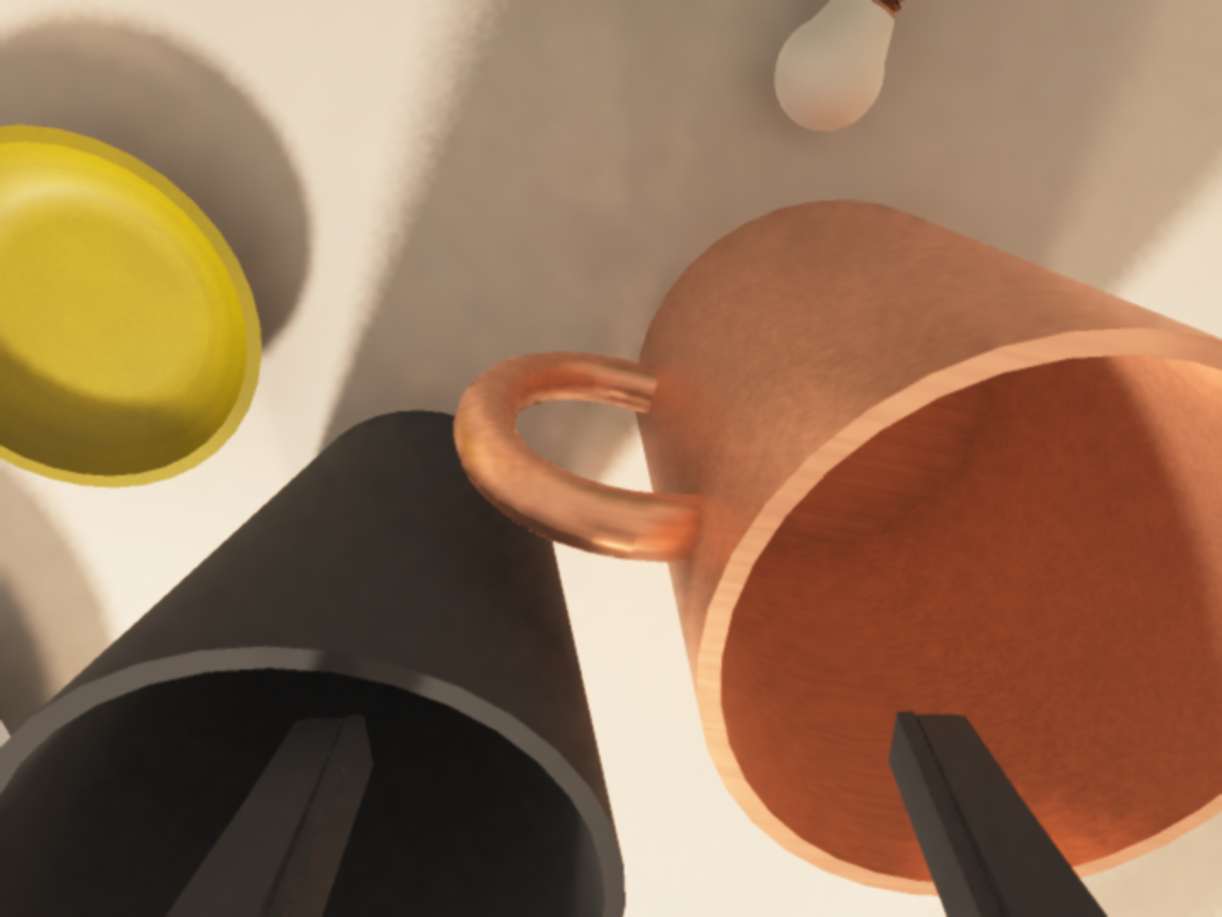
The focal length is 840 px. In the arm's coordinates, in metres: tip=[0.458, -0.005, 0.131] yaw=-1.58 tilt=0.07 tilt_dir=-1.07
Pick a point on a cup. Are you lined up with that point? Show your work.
Cup: pixel (357, 603)
Where the gripper would land: (598, 422)
Error right in the image ≈ -0.035 m
Error up in the image ≈ 0.016 m (measured parallel to the ground, though from here the point appears below the landing spot)
Image right, in the arm's axes = (cos(yaw), sin(yaw)) = (cos(-1.58), sin(-1.58)) = (-0.009, -1.000)
Image up, in the arm's axes = (-sin(yaw), cos(yaw)) = (1.000, -0.009)
Move = error right · image right + error up · image up = -0.035 · (-0.009, -1.000) + 0.016 · (1.000, -0.009) = (0.016, 0.035) m
Goal = tip + move = (0.458, -0.005) + (0.016, 0.035) = (0.474, 0.030) m
Distance to move = √(0.016² + 0.035²) = 0.038 m
Lined up (within 0.02 m)? 0.038 ≥ 0.02, so no
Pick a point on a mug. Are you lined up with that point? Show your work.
Mug: pixel (920, 540)
Where the gripper would land: (598, 422)
Error right in the image ≈ 0.077 m
Error up in the image ≈ -0.027 m
Image right, in the arm's axes = (cos(yaw), sin(yaw)) = (cos(-1.58), sin(-1.58)) = (-0.009, -1.000)
Image up, in the arm's axes = (-sin(yaw), cos(yaw)) = (1.000, -0.009)
Move = error right · image right + error up · image up = 0.077 · (-0.009, -1.000) + (-0.027) · (1.000, -0.009) = (-0.028, -0.077) m
Goal = tip + move = (0.458, -0.005) + (-0.028, -0.077) = (0.430, -0.082) m
Distance to move = √((-0.028)² + (-0.077)²) = 0.082 m
Lined up (within 0.02 m)? 0.082 ≥ 0.02, so no
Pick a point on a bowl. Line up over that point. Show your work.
Bowl: pixel (114, 318)
Where the gripper would land: (598, 422)
Error right in the image ≈ -0.106 m
Error up in the image ≈ 0.030 m
Image right, in the arm's axes = (cos(yaw), sin(yaw)) = (cos(-1.58), sin(-1.58)) = (-0.009, -1.000)
Image up, in the arm's axes = (-sin(yaw), cos(yaw)) = (1.000, -0.009)
Move = error right · image right + error up · image up = -0.106 · (-0.009, -1.000) + 0.030 · (1.000, -0.009) = (0.031, 0.106) m
Goal = tip + move = (0.458, -0.005) + (0.031, 0.106) = (0.489, 0.101) m
Distance to move = √(0.031² + 0.106²) = 0.110 m
Lined up before the move (within 0.02 m)? 0.110 ≥ 0.02, so no
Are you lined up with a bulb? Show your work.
Bulb: pixel (835, 63)
Where the gripper would land: (598, 422)
Error right in the image ≈ 0.044 m
Error up in the image ≈ 0.078 m
Image right, in the arm's axes = (cos(yaw), sin(yaw)) = (cos(-1.58), sin(-1.58)) = (-0.009, -1.000)
Image up, in the arm's axes = (-sin(yaw), cos(yaw)) = (1.000, -0.009)
Move = error right · image right + error up · image up = 0.044 · (-0.009, -1.000) + 0.078 · (1.000, -0.009) = (0.078, -0.045) m
Goal = tip + move = (0.458, -0.005) + (0.078, -0.045) = (0.536, -0.050) m
Distance to move = √(0.078² + (-0.045)²) = 0.090 m
Lined up (within 0.02 m)? 0.090 ≥ 0.02, so no
